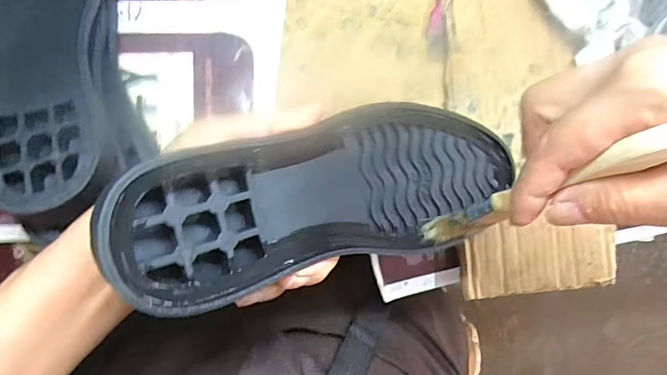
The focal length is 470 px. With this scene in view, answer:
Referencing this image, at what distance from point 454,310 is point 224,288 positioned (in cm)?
33.2

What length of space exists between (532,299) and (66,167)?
1.185 metres

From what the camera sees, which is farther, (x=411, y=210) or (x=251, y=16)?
(x=251, y=16)

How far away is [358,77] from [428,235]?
14.0cm

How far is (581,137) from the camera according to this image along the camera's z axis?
0.586 feet

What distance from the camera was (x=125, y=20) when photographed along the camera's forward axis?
346 mm

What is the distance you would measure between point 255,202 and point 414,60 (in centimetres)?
21.0

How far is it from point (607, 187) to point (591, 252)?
0.694 ft

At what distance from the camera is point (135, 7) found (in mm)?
348

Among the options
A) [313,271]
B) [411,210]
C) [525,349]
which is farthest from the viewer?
[525,349]

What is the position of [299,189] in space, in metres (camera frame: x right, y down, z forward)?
(-0.016, 0.001, 0.228)

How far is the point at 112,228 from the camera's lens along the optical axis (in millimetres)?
176

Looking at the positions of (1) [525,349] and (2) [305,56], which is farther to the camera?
(1) [525,349]

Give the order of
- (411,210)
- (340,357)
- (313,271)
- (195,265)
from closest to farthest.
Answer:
(195,265) < (313,271) < (411,210) < (340,357)

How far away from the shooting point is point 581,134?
17.8cm

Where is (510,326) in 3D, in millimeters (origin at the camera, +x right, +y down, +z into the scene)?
(459, 361, 1226)

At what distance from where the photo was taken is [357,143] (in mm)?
257

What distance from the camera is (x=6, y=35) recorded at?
29.2 centimetres

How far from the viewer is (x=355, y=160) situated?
25.6 centimetres

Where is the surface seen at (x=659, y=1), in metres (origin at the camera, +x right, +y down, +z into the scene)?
(0.273, -0.155, 0.397)

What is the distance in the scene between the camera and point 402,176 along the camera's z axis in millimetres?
275

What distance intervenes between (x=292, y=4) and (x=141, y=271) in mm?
238
